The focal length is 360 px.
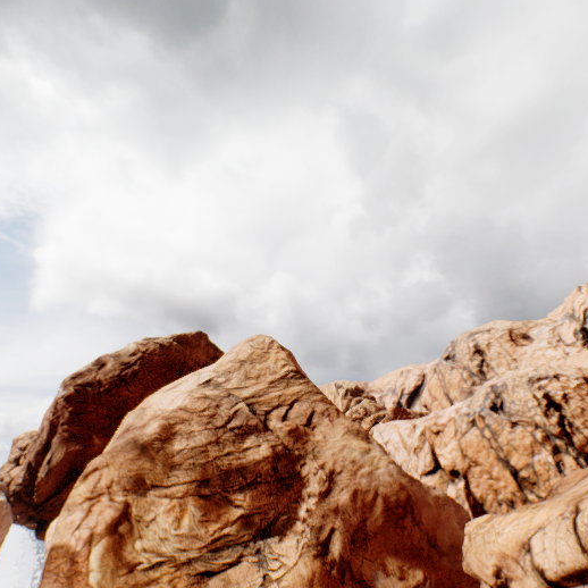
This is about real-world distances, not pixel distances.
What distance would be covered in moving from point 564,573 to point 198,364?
49.4 m

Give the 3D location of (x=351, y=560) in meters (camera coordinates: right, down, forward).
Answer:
(3.40, 15.96, 21.26)

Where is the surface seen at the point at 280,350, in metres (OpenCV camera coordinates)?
(-1.35, 6.06, 37.44)

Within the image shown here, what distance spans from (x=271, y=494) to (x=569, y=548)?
16747 millimetres

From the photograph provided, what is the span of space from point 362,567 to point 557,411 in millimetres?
29317

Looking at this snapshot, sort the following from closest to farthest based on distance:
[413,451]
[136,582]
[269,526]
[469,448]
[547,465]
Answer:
[136,582] → [269,526] → [547,465] → [469,448] → [413,451]

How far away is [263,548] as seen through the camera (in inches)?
844

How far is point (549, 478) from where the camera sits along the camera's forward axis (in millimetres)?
35022

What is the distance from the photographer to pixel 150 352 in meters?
51.1

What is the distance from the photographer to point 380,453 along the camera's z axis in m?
26.3

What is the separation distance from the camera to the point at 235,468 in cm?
2420

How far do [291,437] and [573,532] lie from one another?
1829 centimetres

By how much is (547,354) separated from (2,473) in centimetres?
9769

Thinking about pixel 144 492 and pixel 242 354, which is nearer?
pixel 144 492

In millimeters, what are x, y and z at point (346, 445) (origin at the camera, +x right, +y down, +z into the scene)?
(3921, 11456, 26764)

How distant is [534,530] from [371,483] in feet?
39.0

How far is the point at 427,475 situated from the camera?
47321mm

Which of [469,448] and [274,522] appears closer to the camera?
[274,522]

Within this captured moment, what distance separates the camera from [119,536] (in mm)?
21603

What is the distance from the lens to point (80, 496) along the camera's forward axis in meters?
23.8

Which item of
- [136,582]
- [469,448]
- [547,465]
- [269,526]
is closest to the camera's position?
[136,582]

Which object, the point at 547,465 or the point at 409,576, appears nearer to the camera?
the point at 409,576

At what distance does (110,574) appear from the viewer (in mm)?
20407
